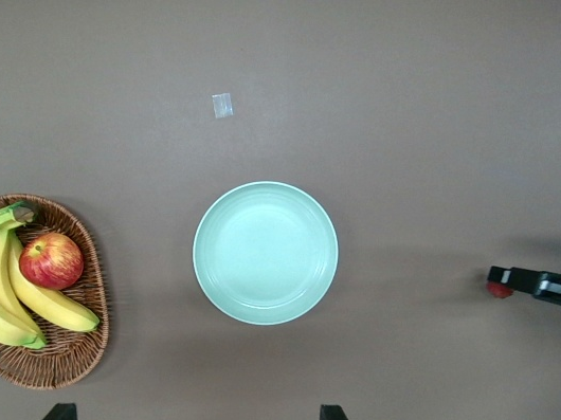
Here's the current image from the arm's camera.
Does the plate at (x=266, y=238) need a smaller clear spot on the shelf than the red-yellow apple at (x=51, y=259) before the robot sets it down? no
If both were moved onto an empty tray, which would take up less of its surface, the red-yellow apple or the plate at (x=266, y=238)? the red-yellow apple
